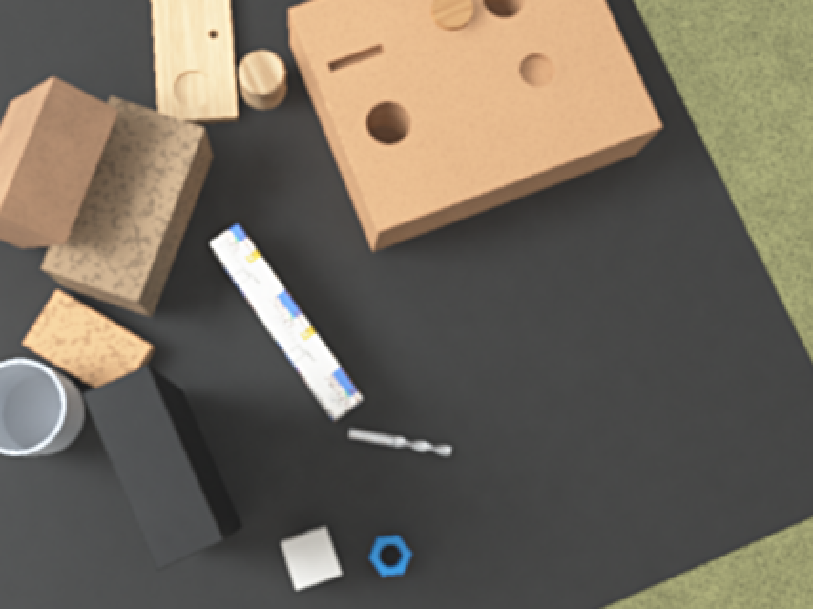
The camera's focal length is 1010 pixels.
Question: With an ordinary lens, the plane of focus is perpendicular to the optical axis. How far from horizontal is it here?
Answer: Around 11 deg

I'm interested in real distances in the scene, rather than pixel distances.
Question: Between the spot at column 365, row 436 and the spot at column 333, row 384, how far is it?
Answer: Around 5 centimeters

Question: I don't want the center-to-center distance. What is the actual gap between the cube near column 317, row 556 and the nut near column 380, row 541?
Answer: Around 2 centimeters

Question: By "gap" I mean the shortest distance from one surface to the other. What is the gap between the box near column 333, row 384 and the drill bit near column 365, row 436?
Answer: Around 1 centimeter

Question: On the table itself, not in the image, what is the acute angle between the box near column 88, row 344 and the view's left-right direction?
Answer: Around 30 deg

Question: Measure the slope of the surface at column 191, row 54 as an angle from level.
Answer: Around 0 deg

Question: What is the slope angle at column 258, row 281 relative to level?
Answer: Around 0 deg

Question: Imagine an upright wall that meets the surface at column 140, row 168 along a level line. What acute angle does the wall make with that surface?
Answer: Around 90 deg

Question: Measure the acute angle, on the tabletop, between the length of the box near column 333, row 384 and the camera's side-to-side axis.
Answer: Around 54 deg

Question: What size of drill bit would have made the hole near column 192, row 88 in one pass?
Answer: Around 3 centimeters

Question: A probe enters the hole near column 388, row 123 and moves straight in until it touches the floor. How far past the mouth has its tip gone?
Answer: Around 5 centimeters

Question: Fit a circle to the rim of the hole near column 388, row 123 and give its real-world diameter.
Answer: Around 3 centimeters

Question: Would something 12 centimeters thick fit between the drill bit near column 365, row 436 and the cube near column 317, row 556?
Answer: Nope

